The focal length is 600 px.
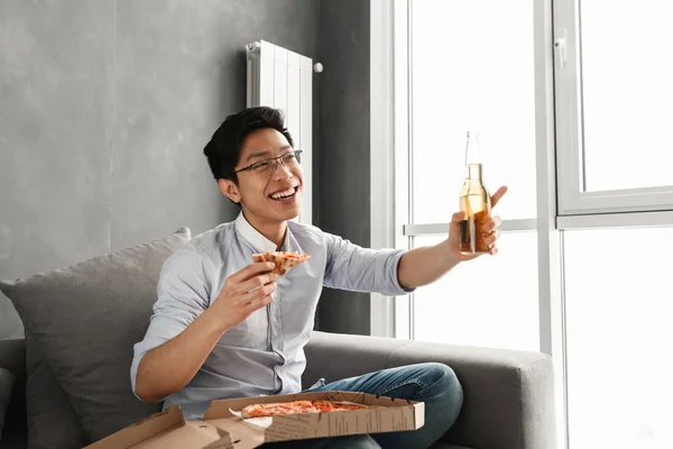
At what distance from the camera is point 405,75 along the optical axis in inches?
116

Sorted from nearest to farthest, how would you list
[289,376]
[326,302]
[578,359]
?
[289,376] < [578,359] < [326,302]

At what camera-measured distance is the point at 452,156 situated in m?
2.72

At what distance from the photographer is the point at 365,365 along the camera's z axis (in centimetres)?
176

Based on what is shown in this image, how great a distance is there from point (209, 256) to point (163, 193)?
0.84 meters

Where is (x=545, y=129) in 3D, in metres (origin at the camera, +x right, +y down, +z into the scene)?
(0.79, -0.36, 2.27)

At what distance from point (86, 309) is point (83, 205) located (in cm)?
60

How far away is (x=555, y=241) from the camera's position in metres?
2.29

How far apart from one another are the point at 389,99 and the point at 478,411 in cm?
174

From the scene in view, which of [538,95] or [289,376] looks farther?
[538,95]

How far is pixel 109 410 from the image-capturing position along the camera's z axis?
4.89ft

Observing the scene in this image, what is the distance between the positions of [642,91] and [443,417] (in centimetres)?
141

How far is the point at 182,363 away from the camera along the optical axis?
1.30m

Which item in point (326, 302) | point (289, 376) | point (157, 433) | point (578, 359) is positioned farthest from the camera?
point (326, 302)

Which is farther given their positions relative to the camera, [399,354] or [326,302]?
[326,302]

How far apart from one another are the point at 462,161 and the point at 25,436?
1.95m

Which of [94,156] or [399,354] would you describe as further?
[94,156]

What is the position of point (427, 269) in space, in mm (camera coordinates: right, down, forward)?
(255, 127, 1683)

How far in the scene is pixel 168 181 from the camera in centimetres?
230

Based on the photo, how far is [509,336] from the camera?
248 cm

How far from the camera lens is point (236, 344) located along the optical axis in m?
1.53

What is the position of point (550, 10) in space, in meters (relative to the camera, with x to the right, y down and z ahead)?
(0.82, -0.82, 2.32)

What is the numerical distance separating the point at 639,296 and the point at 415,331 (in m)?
1.05
